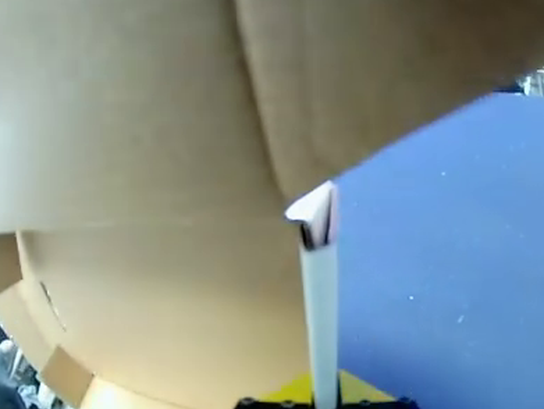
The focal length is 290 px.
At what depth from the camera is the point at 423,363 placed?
0.133 metres

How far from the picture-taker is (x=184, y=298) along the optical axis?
0.353 ft

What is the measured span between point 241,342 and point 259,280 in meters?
0.034

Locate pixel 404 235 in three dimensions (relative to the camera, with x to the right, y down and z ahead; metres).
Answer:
(0.110, 0.024, 0.225)

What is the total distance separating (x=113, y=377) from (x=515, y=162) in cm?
40.3

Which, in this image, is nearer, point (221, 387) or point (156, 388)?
point (221, 387)

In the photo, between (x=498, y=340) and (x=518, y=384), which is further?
(x=498, y=340)

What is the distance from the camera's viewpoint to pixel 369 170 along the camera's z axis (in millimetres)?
341

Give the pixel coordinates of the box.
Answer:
[138, 111]

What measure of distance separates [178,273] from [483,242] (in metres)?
0.203

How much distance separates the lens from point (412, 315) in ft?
0.536

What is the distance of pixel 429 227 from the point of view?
0.216m

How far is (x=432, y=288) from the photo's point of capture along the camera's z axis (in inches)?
6.70

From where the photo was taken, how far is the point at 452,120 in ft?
1.130

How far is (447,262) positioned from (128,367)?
0.231m

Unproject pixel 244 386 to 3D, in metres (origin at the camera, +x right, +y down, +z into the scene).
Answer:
(-0.016, 0.084, 0.118)

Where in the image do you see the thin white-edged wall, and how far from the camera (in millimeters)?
[317,303], 60 millimeters

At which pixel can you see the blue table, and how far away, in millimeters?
(526,291), 124 millimeters

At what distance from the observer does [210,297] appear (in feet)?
0.340

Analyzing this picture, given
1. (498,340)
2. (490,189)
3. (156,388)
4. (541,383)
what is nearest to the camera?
(541,383)
